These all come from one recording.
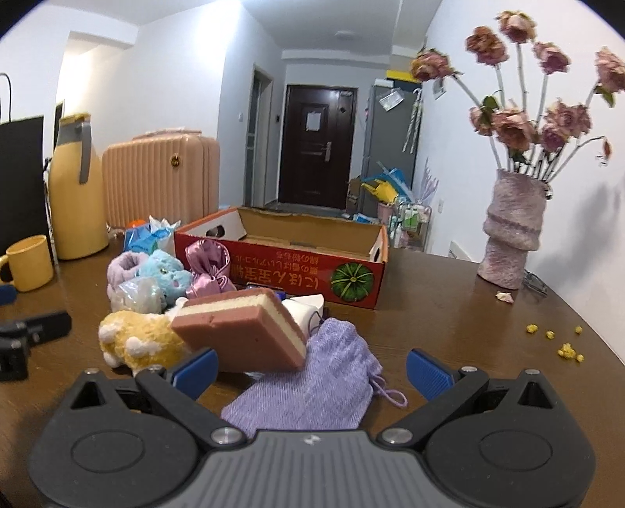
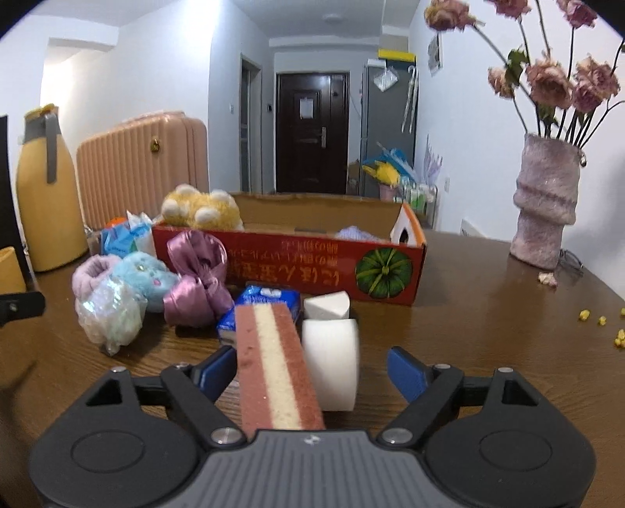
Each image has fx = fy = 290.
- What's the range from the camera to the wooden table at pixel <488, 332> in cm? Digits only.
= 26.0
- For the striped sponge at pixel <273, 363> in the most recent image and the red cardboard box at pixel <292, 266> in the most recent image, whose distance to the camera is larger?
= red cardboard box
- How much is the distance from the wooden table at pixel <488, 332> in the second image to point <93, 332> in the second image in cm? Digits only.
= 37.9
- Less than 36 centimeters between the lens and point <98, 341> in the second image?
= Yes
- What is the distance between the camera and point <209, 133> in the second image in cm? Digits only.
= 241.0
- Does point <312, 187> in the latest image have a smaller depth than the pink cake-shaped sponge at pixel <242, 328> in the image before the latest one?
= No
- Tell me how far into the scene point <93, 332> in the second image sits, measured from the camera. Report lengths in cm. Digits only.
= 19.8
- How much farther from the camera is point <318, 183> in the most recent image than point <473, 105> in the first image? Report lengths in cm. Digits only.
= 346.7
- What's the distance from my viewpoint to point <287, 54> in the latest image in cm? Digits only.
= 356.5
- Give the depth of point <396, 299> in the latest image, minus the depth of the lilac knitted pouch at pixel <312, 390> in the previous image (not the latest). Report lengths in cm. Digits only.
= 9.6
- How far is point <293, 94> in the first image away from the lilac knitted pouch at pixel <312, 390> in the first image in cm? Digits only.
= 499.7
